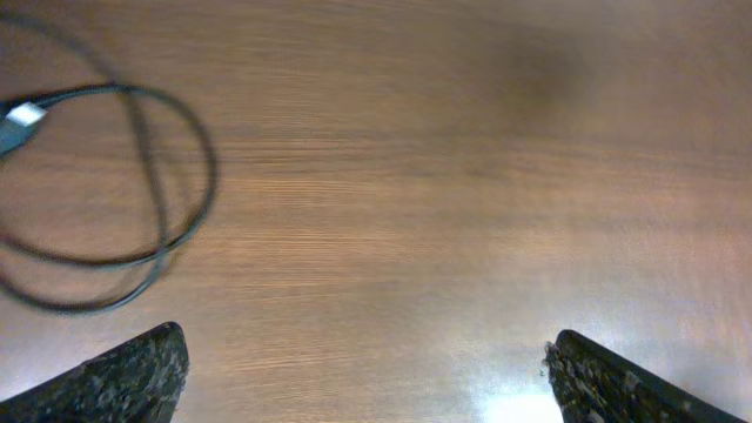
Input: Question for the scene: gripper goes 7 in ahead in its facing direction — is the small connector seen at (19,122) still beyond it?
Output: Yes
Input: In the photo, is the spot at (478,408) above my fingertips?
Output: No
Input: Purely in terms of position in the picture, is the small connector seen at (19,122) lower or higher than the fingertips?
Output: Higher
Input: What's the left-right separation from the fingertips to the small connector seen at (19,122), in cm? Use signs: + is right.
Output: -29.1
